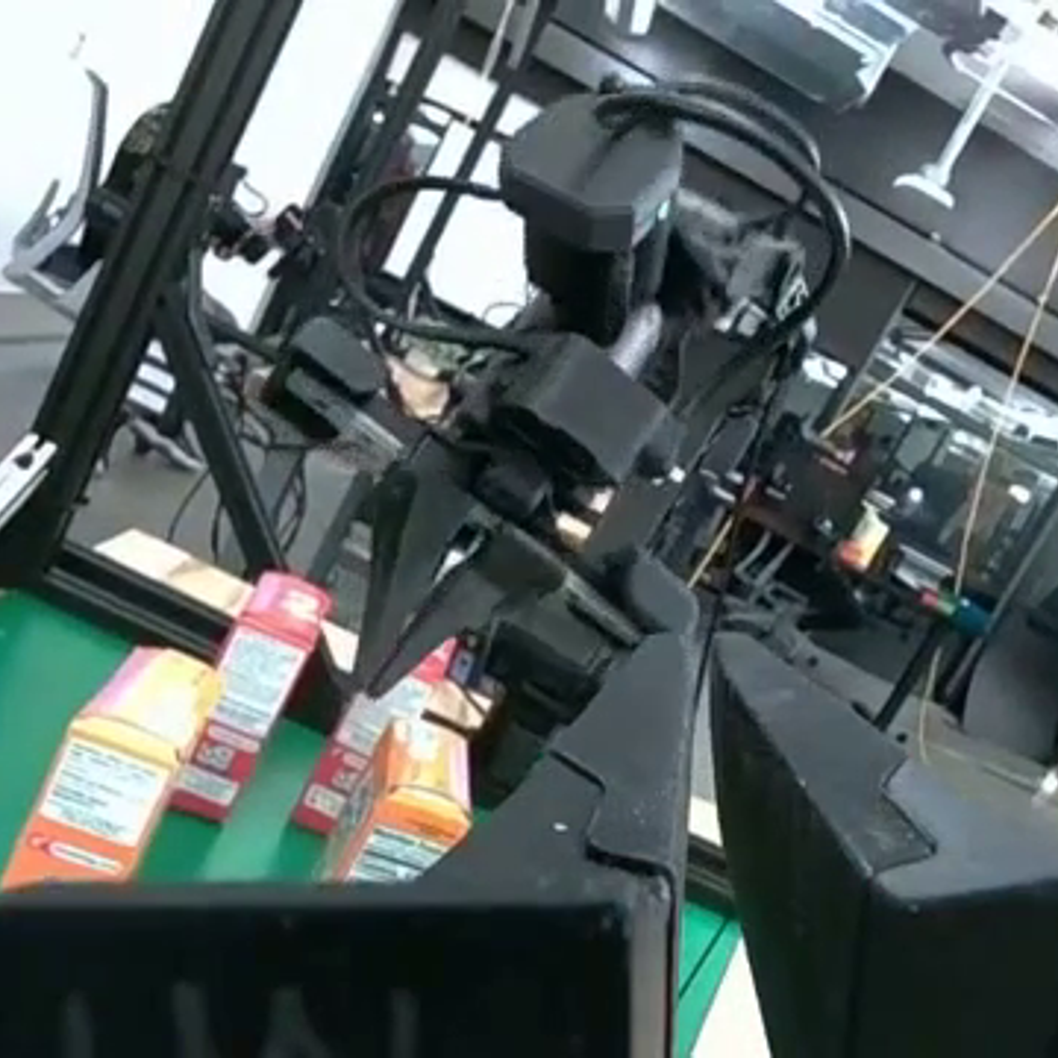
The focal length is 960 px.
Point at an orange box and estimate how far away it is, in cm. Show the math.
Position in the image: (133, 733)
Opposite edges: (59, 754), (165, 804)
Apparent size = sqrt((165 - 59)^2 + (804 - 754)^2) = 117 px
Physical size: about 4.2 cm
Distance from the camera = focal length * physical size / apparent size = 960 * 4.2 / 117 = 34.5 cm
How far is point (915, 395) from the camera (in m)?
4.345
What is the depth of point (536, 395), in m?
0.322
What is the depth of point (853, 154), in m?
4.178
